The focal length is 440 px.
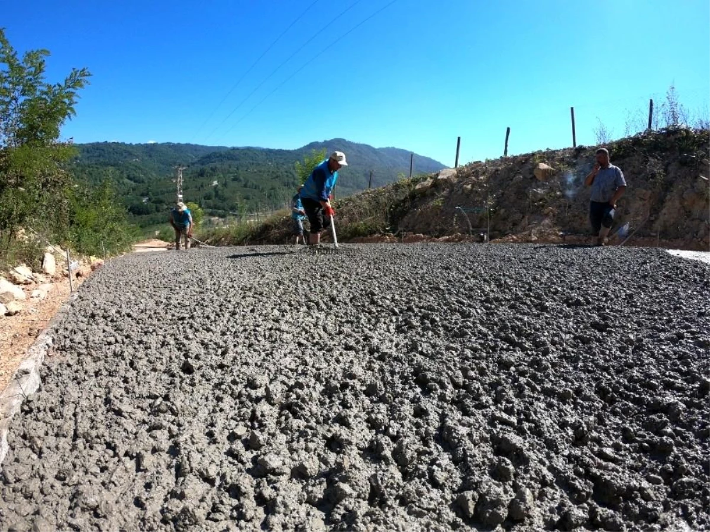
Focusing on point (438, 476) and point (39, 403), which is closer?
point (438, 476)

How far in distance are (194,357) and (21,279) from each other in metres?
4.28

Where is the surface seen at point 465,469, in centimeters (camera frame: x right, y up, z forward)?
(47, -86, 187)

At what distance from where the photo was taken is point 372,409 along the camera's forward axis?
2.26 m

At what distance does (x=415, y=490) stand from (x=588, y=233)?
1111 centimetres

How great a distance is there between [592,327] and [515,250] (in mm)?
2915

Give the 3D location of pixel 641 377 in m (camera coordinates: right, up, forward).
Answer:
(1.54, -0.60, 2.38)

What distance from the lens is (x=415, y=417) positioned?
221cm

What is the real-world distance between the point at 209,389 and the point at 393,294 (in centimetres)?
182

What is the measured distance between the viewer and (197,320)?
346 cm

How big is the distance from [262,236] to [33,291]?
14.7m

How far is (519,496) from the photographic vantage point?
1700 mm

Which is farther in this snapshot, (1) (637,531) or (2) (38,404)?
(2) (38,404)

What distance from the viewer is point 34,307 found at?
4.77 meters

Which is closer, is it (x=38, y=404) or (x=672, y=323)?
(x=38, y=404)

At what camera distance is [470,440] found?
79.6 inches

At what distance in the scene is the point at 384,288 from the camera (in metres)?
4.02

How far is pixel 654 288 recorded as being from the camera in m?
3.65

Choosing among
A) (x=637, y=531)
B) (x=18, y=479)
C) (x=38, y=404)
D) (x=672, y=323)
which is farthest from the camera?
(x=672, y=323)

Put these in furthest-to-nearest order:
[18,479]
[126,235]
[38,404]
[126,235] → [38,404] → [18,479]

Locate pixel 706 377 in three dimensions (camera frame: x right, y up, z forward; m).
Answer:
(1.83, -0.58, 2.30)

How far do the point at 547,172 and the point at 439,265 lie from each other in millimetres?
10126

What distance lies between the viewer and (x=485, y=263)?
186 inches
